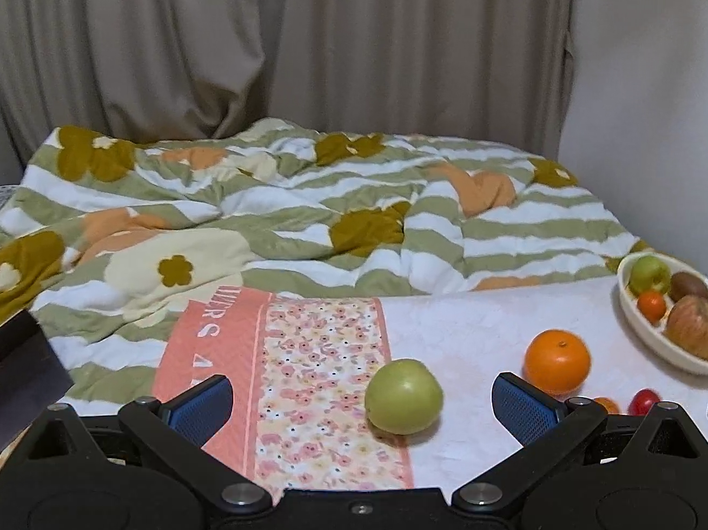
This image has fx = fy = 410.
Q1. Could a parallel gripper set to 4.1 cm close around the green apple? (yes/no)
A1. No.

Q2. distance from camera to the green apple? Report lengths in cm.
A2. Around 26.1 cm.

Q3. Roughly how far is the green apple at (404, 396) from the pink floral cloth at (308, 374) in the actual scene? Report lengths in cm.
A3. Around 9.5 cm.

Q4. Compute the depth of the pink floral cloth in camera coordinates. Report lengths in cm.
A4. Around 32.3 cm.

